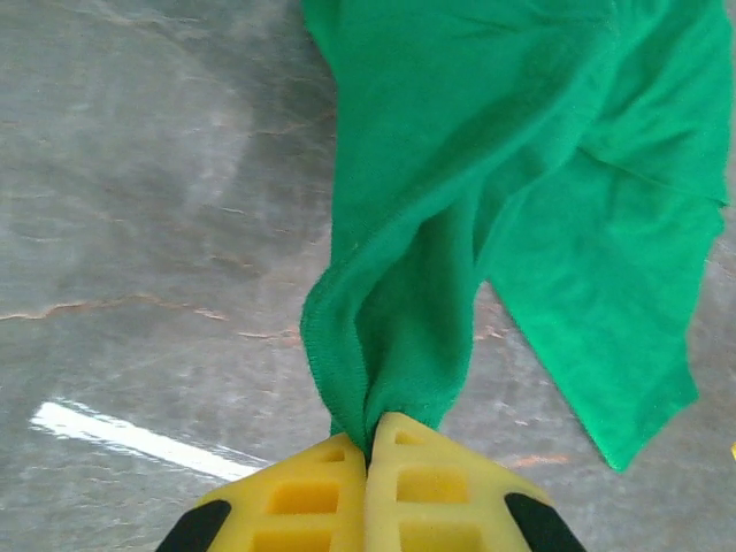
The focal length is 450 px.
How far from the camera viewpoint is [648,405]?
13.70 inches

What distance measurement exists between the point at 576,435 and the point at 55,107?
0.37m

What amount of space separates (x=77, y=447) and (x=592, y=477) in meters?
0.35

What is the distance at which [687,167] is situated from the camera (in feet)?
0.91

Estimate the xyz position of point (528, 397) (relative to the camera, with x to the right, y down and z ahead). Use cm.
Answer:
(11.2, 8.1, 30.3)

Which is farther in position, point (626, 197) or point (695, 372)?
point (695, 372)

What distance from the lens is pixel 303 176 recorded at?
8.46 inches

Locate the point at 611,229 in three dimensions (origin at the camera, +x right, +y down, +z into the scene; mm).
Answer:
(162, -31, 292)

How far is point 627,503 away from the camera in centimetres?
37.4

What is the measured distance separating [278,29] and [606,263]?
0.795ft

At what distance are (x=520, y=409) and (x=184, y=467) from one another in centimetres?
21.0

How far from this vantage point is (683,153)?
0.893ft

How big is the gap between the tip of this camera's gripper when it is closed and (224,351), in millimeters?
136

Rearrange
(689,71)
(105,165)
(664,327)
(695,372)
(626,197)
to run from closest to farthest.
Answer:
(105,165) → (689,71) → (626,197) → (664,327) → (695,372)

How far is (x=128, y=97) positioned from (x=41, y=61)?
30 millimetres

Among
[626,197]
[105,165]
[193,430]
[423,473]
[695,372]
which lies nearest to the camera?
[423,473]

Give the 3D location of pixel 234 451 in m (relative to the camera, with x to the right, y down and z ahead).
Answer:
(-0.063, 0.086, 0.222)

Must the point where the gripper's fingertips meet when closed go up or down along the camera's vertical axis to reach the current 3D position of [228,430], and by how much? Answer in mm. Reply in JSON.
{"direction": "down", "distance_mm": 40}

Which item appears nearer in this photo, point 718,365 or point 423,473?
point 423,473

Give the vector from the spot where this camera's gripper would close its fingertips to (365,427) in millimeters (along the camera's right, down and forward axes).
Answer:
(-1, -6, -6)

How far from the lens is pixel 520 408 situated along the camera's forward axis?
11.88 inches

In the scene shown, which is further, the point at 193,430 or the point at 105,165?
the point at 193,430

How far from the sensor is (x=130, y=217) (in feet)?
0.61

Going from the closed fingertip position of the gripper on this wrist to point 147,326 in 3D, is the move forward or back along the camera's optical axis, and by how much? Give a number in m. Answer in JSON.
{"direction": "forward", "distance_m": 0.103}

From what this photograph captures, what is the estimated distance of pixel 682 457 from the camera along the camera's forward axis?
0.40 m

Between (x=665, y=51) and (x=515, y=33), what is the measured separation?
0.11 metres

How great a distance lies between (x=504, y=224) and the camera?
238 mm
